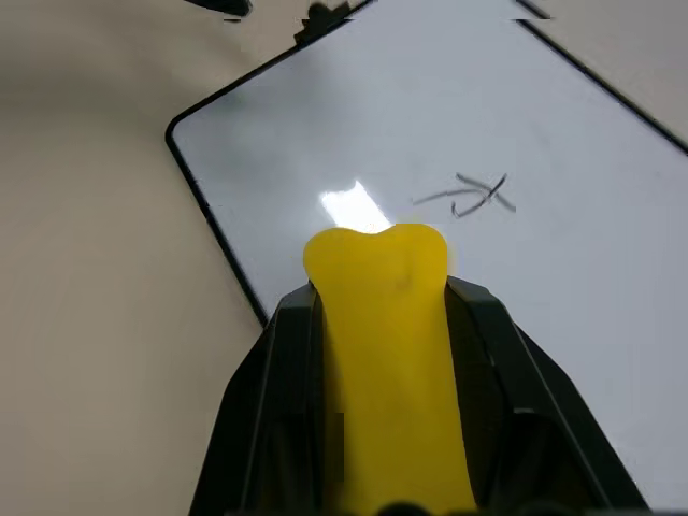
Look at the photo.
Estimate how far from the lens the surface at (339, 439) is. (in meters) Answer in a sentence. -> The camera's distance to the surface at (339, 439) comes out to 0.080 m.
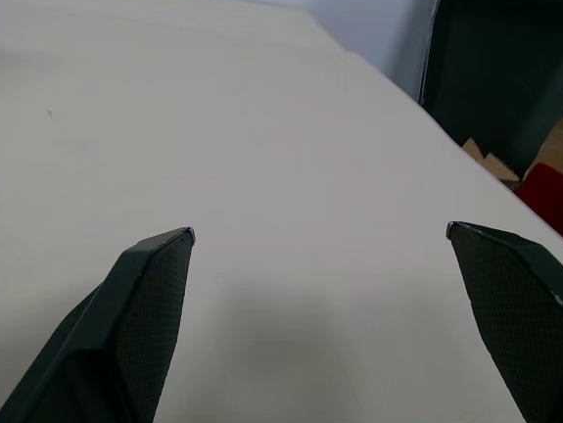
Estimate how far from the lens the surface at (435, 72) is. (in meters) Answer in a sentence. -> The camera's distance to the surface at (435, 72) comes out to 0.805 m.
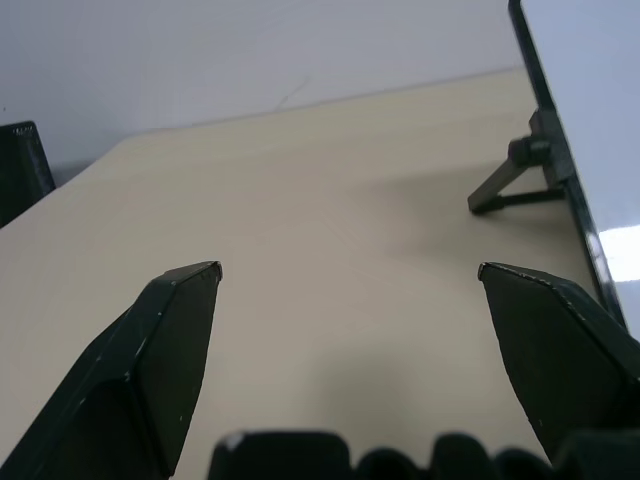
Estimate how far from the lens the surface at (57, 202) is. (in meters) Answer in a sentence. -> The camera's distance to the surface at (57, 202) comes out to 0.452 m.
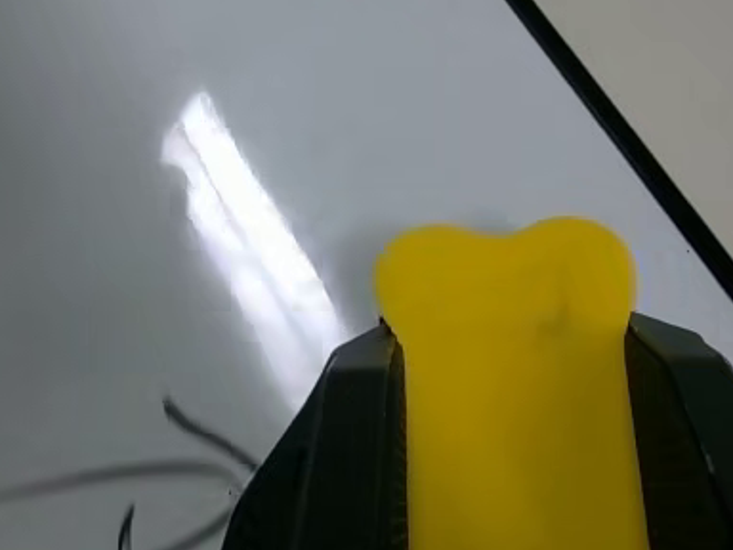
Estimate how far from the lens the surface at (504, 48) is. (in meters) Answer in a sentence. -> The camera's distance to the surface at (504, 48) comes out to 0.129 m.
